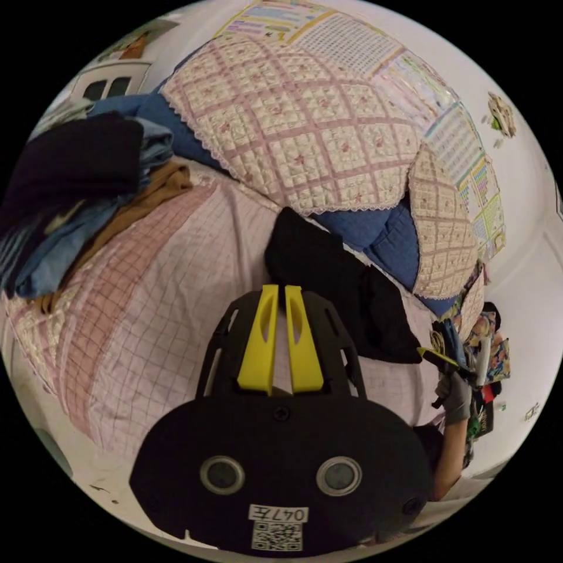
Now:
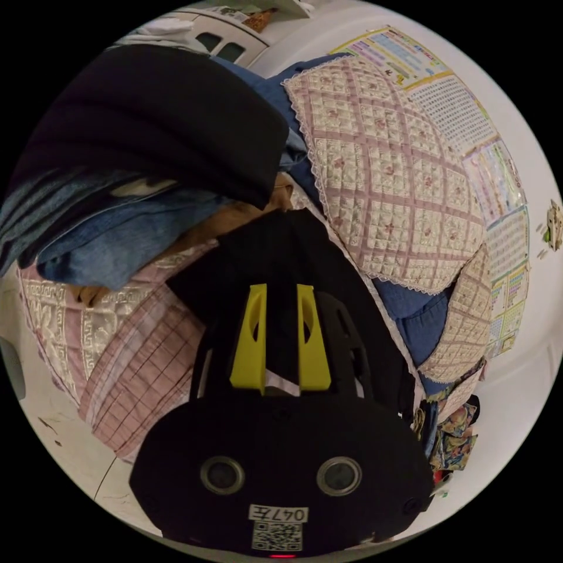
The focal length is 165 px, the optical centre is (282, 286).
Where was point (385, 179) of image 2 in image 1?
[275, 119]
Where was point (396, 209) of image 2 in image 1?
[298, 140]
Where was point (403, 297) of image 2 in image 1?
[353, 222]
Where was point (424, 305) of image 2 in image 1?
[386, 224]
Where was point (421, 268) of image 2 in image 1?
[356, 185]
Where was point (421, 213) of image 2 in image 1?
[329, 133]
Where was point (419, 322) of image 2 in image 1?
[388, 244]
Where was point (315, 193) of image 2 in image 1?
[217, 163]
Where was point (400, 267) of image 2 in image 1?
[332, 192]
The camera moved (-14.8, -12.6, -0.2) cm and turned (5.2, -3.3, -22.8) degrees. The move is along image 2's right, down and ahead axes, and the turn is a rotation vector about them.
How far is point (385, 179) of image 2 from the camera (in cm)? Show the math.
Same point in image 1: (275, 119)
Lens distortion: too large to triangulate
Depth ~ 45.1 cm
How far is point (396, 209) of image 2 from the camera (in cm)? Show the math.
Same point in image 1: (298, 140)
Lens distortion: too large to triangulate
Depth ~ 48.6 cm
